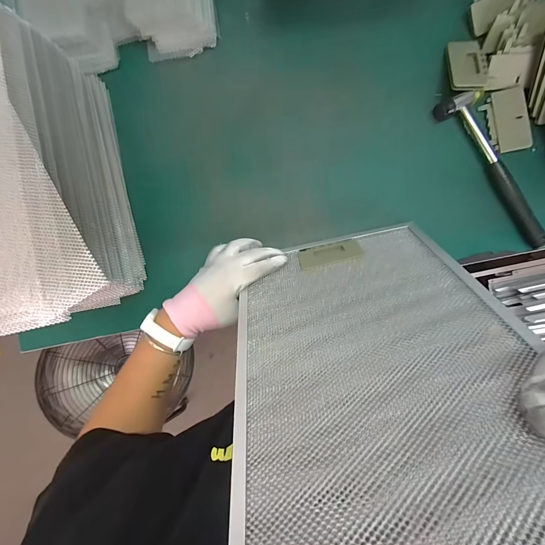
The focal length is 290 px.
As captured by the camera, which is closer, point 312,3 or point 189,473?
point 189,473

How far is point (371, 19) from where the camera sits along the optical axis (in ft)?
1.369

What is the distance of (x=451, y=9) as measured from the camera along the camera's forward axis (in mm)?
408

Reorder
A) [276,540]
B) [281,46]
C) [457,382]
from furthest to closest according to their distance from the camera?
[281,46] → [457,382] → [276,540]

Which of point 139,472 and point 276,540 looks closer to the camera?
point 276,540

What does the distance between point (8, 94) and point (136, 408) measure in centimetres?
36.8

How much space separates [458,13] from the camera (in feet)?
1.337

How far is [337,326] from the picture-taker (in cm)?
29.8

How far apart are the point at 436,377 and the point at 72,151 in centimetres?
48.0

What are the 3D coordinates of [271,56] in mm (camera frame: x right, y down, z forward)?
(-1, -317, 423)

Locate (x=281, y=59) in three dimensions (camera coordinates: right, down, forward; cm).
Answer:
(1.3, -31.1, 42.1)

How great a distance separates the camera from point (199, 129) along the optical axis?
439 millimetres

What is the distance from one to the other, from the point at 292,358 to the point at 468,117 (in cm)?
40.5

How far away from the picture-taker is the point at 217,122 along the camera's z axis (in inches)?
17.09

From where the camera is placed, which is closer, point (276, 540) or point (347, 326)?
point (276, 540)

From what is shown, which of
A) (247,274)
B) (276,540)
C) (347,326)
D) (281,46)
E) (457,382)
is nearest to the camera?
(276,540)

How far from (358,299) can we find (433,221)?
20.8 centimetres

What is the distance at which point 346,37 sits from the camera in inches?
16.57

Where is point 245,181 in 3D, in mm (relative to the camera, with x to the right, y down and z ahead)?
(-42, -143, 454)

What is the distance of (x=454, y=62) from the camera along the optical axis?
39.8cm

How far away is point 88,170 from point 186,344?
27.5 centimetres

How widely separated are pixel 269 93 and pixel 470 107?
0.928 feet

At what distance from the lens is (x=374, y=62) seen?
41.8 cm
